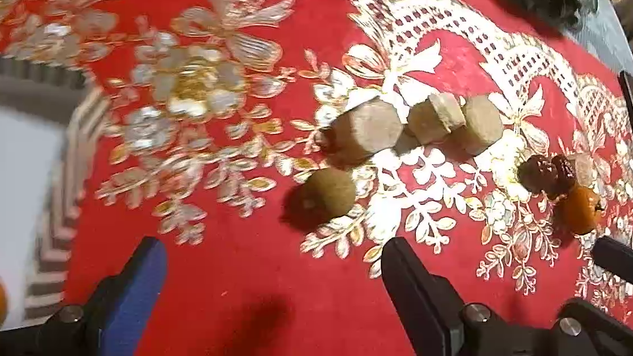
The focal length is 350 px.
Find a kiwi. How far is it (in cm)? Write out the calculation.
Pixel: (326, 196)
Edges: (303, 202), (355, 184)
Span in pixels = √((355 - 303)² + (202 - 184)²) = 55 px
Real span ≈ 2.6 cm
Depth = focal length · real span / span in pixels = 350 · 2.6 / 55 = 16.5 cm
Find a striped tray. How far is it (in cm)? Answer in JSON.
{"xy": [69, 176], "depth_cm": 13.4}
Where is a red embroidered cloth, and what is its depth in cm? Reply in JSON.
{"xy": [222, 334], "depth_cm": 14.6}
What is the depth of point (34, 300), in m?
0.109
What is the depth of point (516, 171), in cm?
19.4
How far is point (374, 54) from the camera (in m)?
0.207
